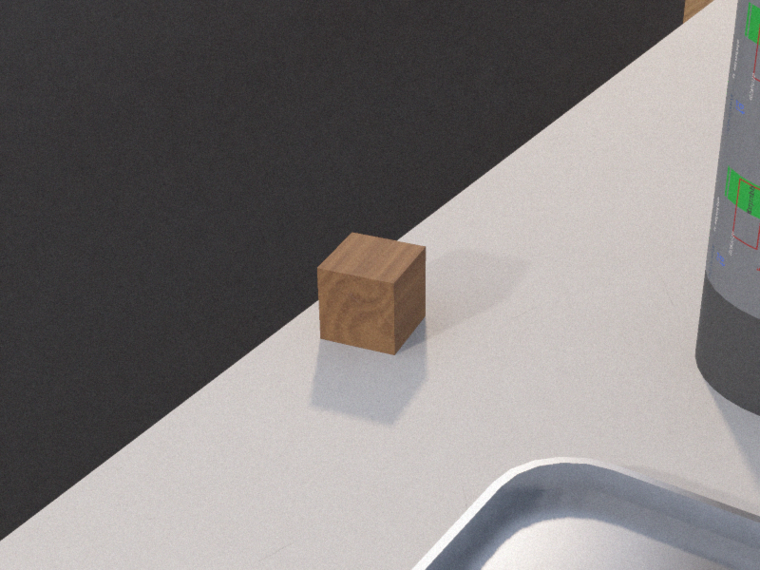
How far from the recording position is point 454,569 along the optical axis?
1.365 feet

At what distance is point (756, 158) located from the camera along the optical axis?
17.80 inches

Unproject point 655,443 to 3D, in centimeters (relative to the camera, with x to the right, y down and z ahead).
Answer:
(10.0, 5.7, 47.7)

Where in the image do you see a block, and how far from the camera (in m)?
(371,293), 0.521 m

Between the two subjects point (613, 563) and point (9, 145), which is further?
point (9, 145)

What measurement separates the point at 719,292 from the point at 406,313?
4.88 inches

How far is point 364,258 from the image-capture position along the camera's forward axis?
1.745ft

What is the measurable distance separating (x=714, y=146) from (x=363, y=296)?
0.891 ft

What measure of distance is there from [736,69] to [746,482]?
0.469ft

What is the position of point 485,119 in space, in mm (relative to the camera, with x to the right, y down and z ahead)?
(95, -149, 1186)

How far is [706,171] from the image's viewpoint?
0.68 meters

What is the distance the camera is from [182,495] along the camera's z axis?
45.5 cm

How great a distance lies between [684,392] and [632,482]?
7.7 cm

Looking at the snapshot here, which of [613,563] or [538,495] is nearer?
[613,563]

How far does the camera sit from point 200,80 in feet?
2.71

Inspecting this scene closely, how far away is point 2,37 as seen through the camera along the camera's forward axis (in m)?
0.68

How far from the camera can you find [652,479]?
437 mm

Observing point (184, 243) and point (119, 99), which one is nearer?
point (119, 99)
